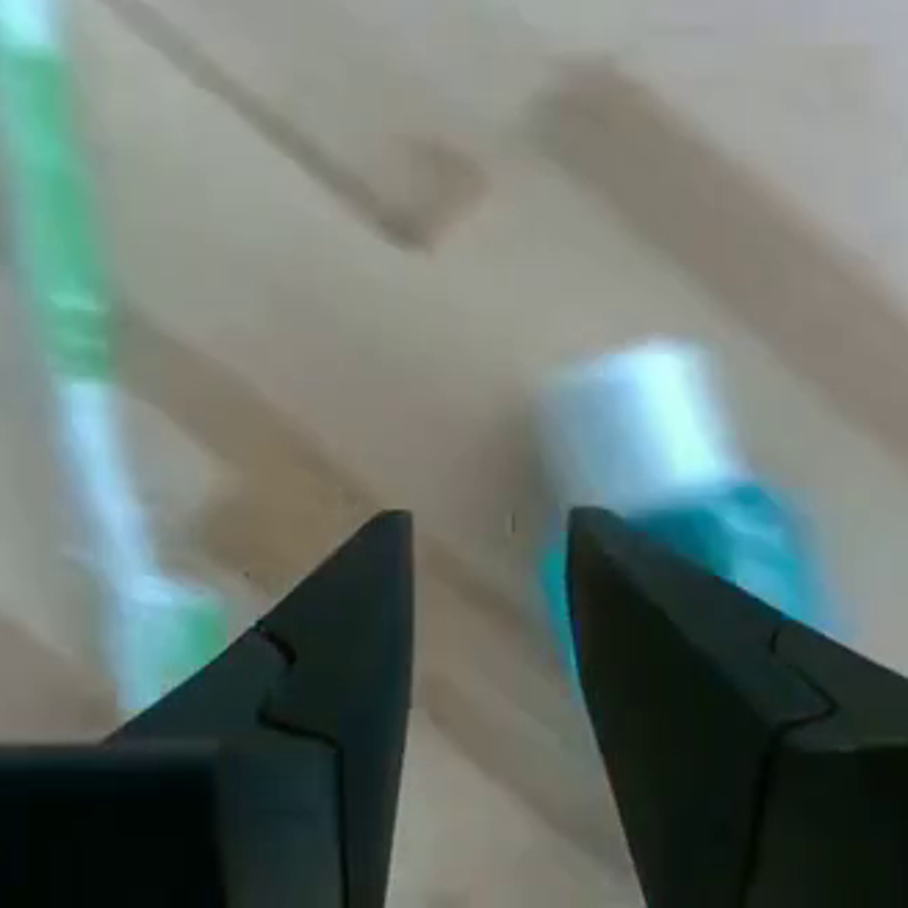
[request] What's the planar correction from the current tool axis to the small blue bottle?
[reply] 2 cm right and 0 cm up, roughly.
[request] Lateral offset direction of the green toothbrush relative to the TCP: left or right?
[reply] That's left.
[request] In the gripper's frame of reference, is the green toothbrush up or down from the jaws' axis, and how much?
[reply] Offset is 3 cm down.
